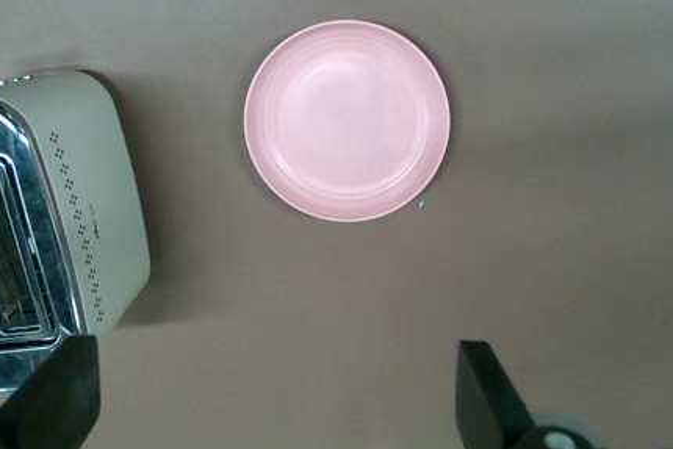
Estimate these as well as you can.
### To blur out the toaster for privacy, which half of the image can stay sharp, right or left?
right

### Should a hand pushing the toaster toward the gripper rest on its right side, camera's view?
no

